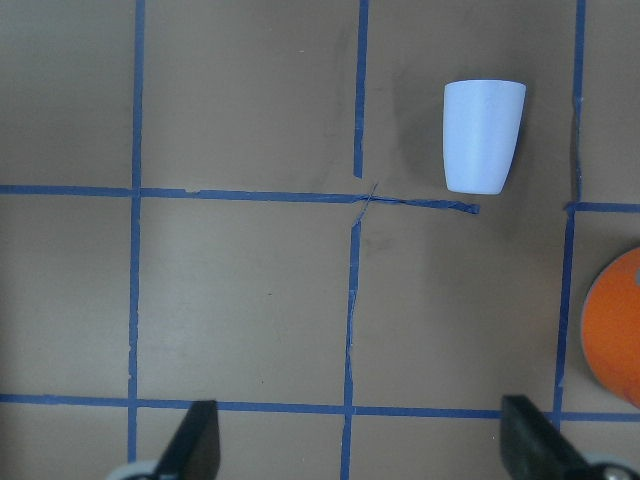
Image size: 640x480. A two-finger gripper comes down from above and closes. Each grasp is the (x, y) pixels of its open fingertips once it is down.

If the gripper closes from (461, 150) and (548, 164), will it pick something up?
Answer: No

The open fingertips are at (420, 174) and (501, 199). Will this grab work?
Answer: No

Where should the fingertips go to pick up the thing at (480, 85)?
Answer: [[434, 137], [523, 146]]

